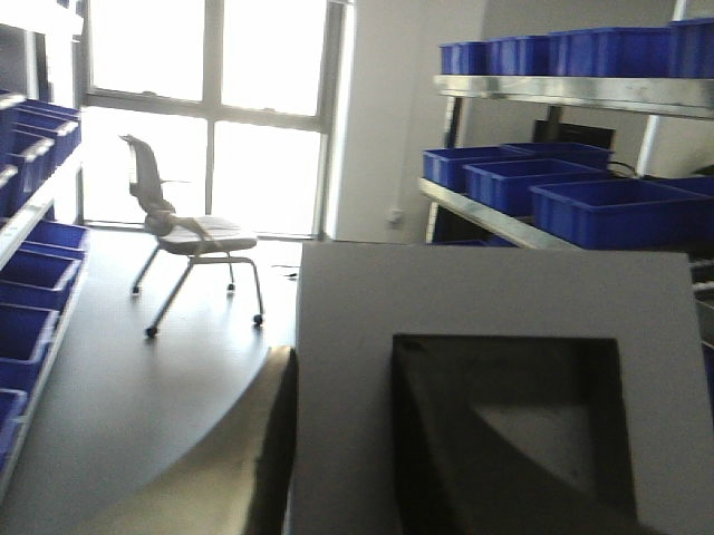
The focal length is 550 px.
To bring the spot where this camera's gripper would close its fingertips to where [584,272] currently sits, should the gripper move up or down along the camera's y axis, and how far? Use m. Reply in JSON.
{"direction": "up", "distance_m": 0.023}

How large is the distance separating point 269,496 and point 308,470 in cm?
4.8

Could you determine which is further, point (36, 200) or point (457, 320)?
point (36, 200)

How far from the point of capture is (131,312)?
267.2cm

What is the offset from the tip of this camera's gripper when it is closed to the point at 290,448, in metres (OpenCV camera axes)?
(-0.013, 0.016, 0.004)

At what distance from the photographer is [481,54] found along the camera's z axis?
2442 millimetres

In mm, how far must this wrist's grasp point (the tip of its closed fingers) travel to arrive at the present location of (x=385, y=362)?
11

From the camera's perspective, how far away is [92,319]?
254.9cm

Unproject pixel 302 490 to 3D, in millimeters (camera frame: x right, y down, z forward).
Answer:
(-9, 50, 112)

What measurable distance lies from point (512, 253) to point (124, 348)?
2.442 metres

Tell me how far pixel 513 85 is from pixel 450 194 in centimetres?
64.4

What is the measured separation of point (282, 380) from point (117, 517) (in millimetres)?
40

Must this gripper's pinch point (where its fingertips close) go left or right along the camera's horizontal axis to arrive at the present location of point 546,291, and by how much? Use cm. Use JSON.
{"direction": "right", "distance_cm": 4.8}

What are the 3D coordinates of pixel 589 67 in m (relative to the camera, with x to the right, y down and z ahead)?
(0.801, -0.582, 1.823)

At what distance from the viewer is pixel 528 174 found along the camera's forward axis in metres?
2.470

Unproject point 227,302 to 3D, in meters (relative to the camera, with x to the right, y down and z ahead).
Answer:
(-0.629, 0.310, 2.930)

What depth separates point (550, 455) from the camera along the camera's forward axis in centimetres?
13.3

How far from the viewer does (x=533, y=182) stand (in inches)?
86.75

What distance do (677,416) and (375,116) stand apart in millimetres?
3734

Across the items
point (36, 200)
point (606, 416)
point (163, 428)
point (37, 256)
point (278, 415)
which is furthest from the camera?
point (37, 256)

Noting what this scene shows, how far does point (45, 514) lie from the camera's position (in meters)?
1.453

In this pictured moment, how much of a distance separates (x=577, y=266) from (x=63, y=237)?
8.875 ft

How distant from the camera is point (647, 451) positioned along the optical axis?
0.427ft

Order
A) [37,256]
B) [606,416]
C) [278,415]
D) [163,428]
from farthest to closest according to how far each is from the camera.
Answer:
[37,256]
[163,428]
[606,416]
[278,415]

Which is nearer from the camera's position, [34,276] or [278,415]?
[278,415]

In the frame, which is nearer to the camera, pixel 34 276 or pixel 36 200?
pixel 36 200

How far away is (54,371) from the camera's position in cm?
209.7
